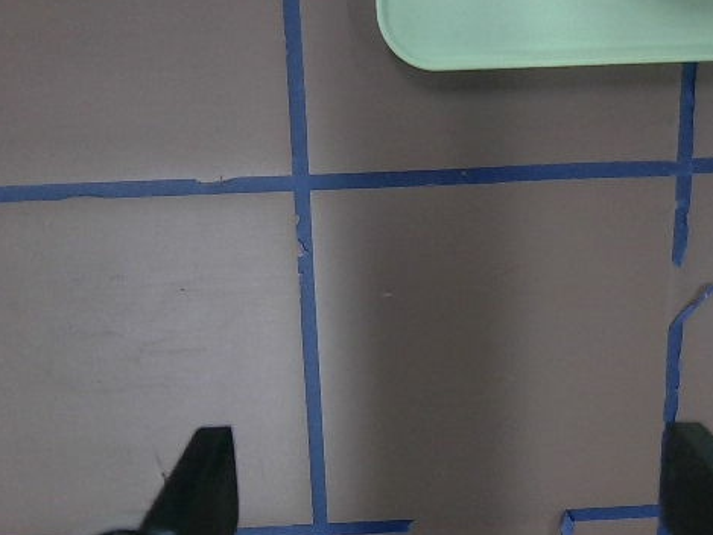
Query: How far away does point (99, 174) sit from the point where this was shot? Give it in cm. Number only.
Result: 43.4
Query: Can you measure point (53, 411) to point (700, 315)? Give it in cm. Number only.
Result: 42.1
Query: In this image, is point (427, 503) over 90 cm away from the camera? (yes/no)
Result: No.
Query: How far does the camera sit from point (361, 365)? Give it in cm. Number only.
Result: 45.8
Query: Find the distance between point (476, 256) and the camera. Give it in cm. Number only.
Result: 44.2
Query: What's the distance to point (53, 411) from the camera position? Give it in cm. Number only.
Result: 46.6
